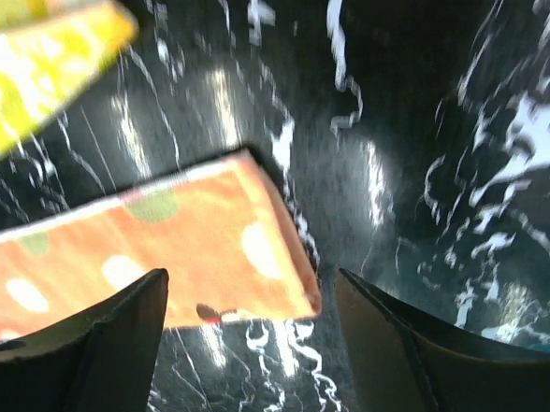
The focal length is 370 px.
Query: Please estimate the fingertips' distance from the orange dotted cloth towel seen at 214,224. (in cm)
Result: That's about 10.9 centimetres.
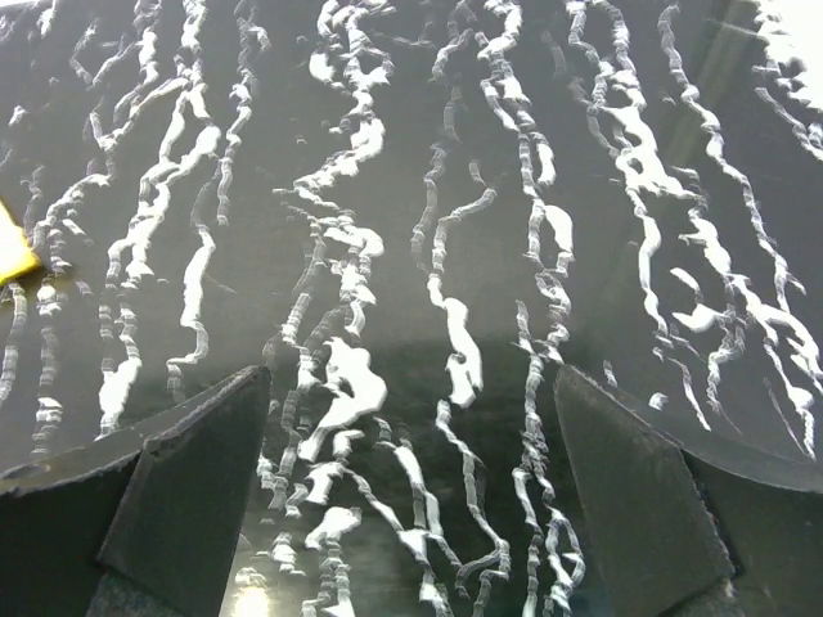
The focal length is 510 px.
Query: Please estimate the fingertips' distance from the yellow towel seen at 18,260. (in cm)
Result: That's about 27.6 centimetres.
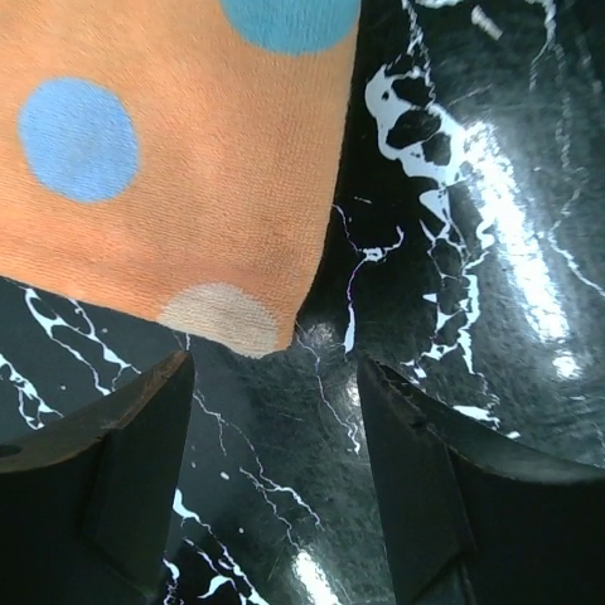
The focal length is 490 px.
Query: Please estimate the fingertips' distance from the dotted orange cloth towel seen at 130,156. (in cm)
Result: That's about 8.8 centimetres.
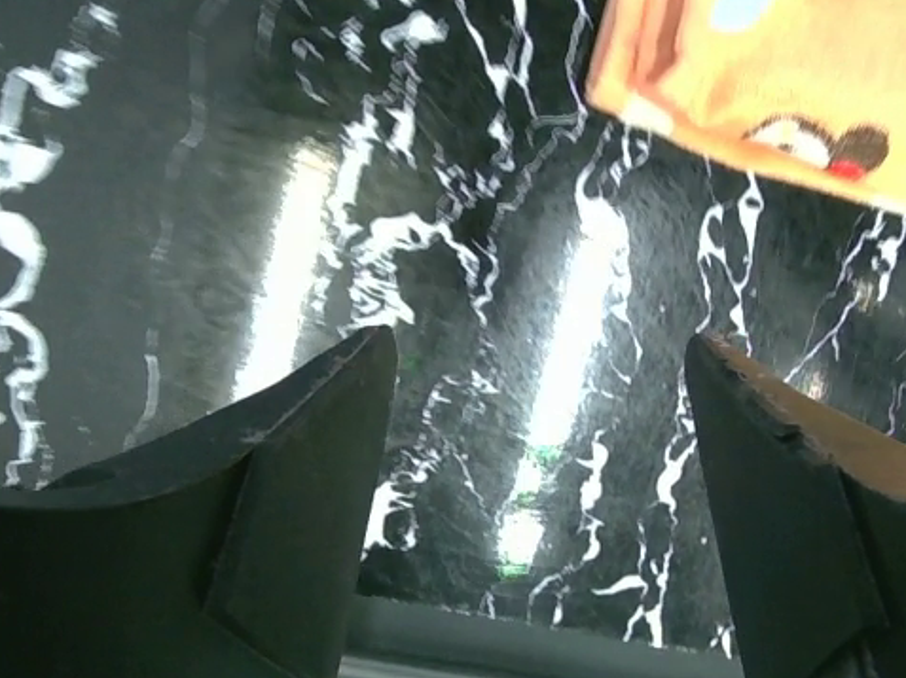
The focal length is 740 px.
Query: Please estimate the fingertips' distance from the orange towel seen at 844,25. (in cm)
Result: That's about 20.2 centimetres.
